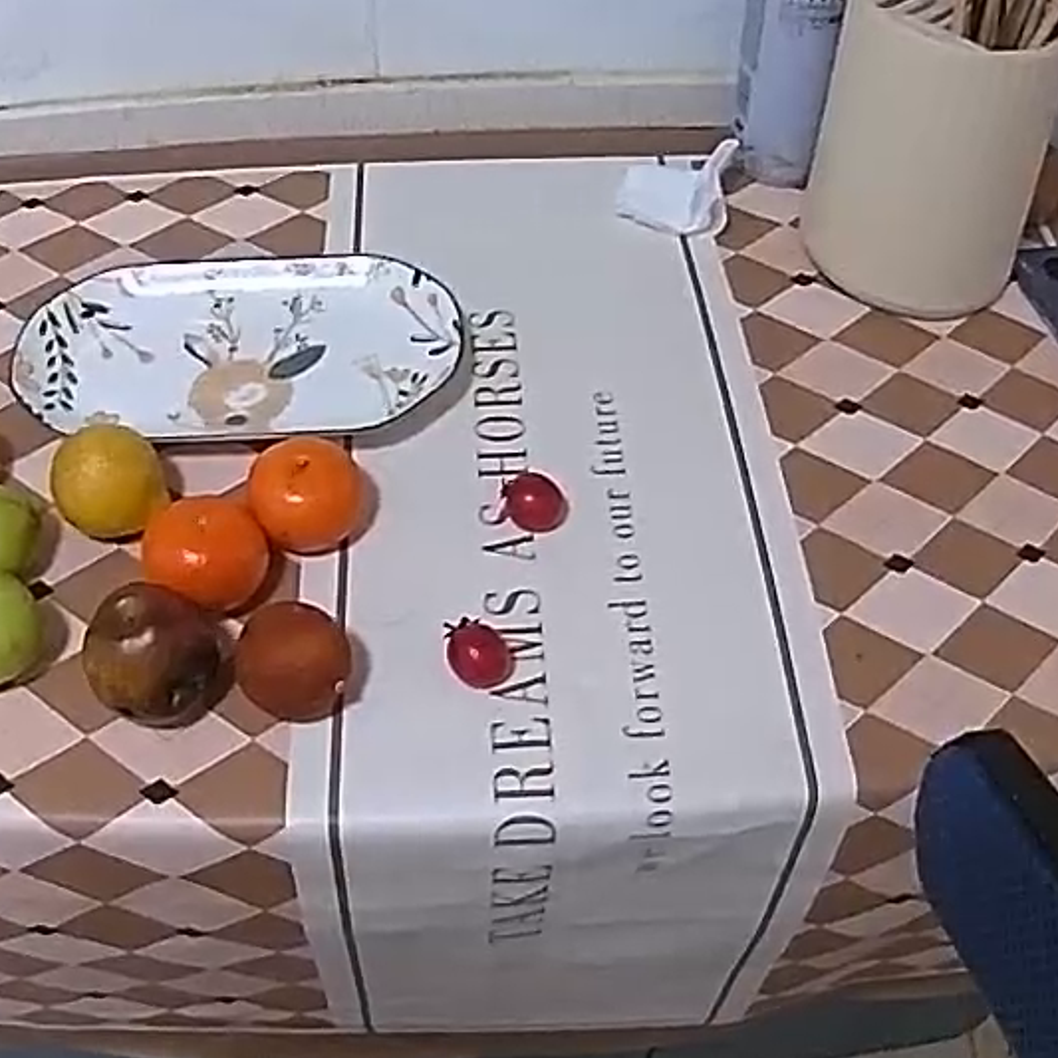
The cream utensil holder — depth in inches?
Answer:
26.7 inches.
Estimate the physical length of the plate from the picture. (Unit: inches)
Answer:
11.3 inches.
